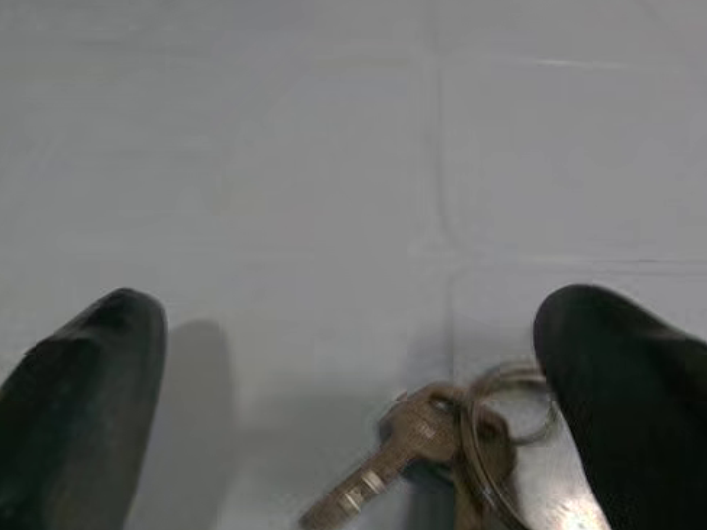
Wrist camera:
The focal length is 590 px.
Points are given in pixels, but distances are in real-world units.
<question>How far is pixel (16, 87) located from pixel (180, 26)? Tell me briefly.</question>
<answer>2.9 inches or so.</answer>
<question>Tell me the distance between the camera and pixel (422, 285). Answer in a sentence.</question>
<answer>It's 5.9 inches away.</answer>
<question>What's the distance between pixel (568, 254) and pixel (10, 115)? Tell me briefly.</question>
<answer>Estimated: 6.8 inches.</answer>
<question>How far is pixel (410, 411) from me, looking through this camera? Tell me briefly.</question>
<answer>Around 4.7 inches.</answer>
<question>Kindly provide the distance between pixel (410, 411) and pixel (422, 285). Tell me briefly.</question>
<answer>Somewhere around 1.5 inches.</answer>
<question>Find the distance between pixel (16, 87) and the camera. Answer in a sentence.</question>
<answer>I'd say 7.5 inches.</answer>
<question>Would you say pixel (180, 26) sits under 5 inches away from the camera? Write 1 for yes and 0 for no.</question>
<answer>0</answer>
